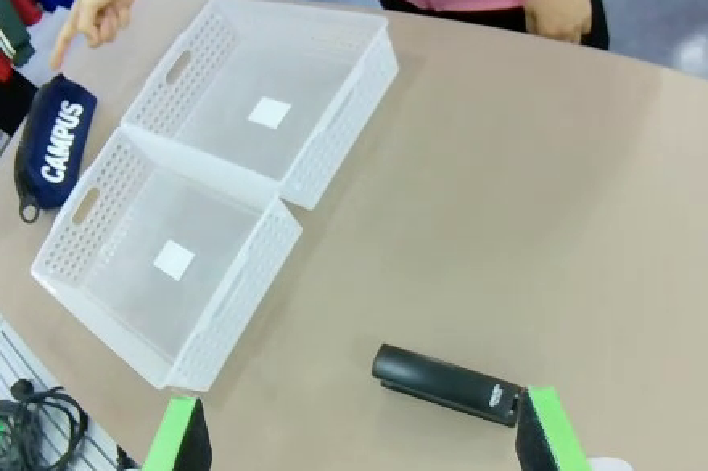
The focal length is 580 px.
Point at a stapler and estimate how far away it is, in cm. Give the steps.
Location: (449, 386)
Opposite edges: (440, 404), (452, 365)
Span in the image = √((452 - 440)² + (404 - 365)²) = 41 px
Real span ≈ 3.1 cm
Distance from the camera = focal length × real span / span in the image = 580 × 3.1 / 41 = 43.9 cm
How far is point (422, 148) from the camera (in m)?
0.58
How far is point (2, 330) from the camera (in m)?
0.95
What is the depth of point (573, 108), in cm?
52.7
